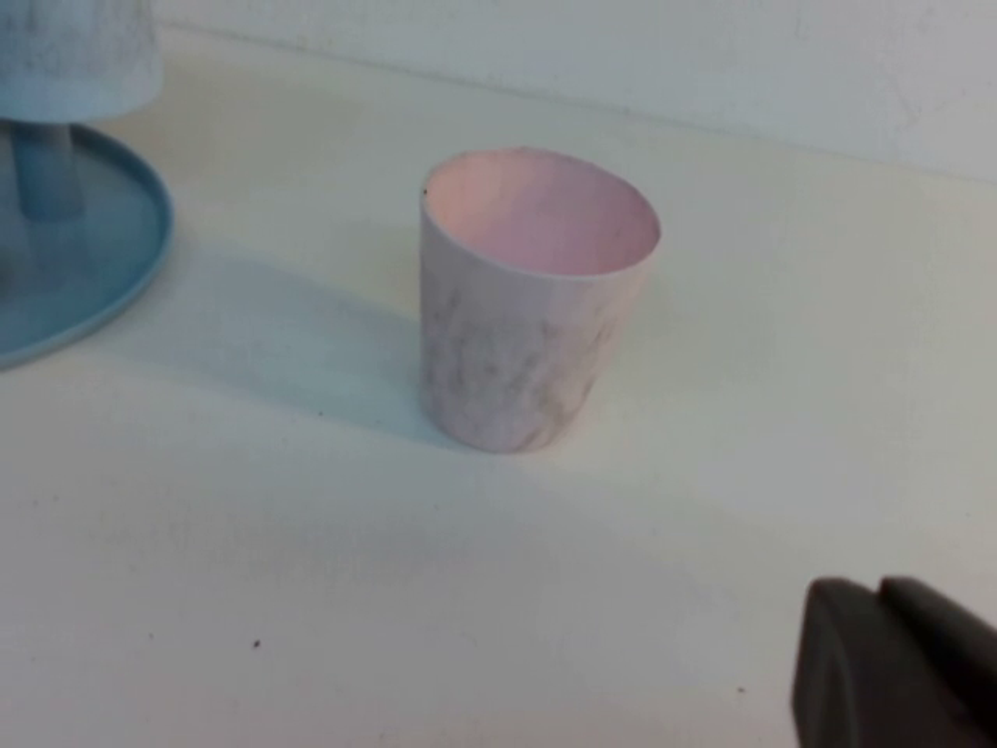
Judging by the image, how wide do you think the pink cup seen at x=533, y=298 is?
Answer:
About 6.6cm.
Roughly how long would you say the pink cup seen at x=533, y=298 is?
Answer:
About 9.9cm.
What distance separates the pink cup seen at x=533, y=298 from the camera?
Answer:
About 26.5cm.
